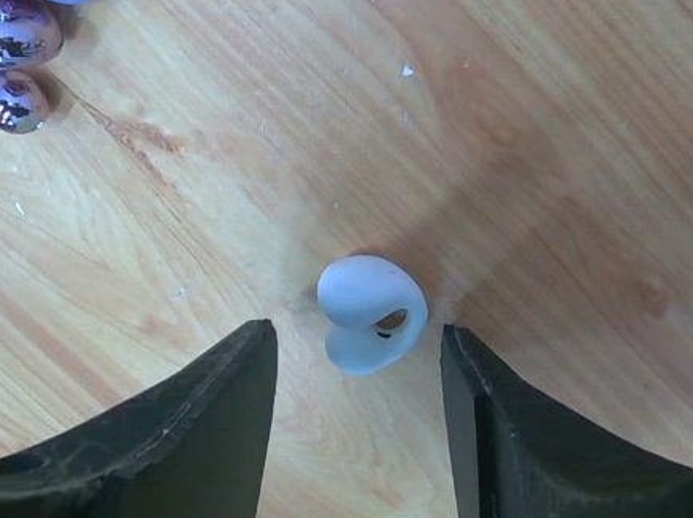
Is the white hook-shaped earbud @ [368, 292] on the gripper's line, within 0.8 inches?
A) Yes B) No
Answer:
A
